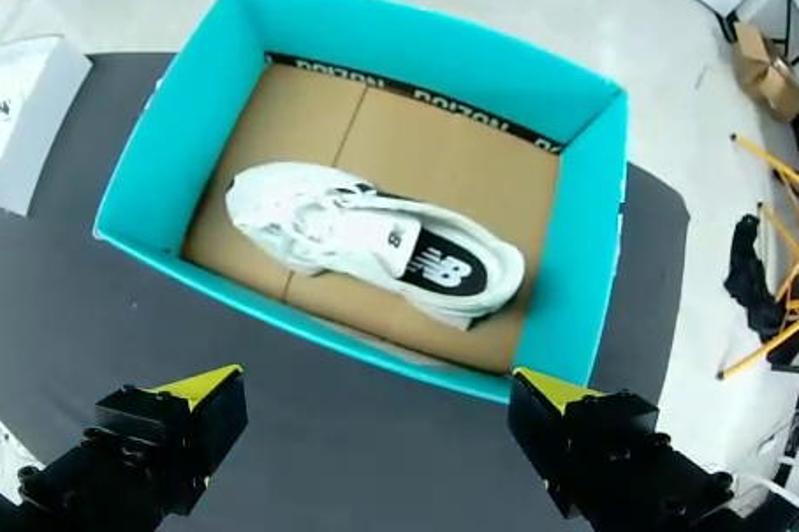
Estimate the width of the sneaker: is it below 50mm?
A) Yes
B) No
B)
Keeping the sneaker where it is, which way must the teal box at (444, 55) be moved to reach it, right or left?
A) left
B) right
A)
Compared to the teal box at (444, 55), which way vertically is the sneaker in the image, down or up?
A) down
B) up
A)
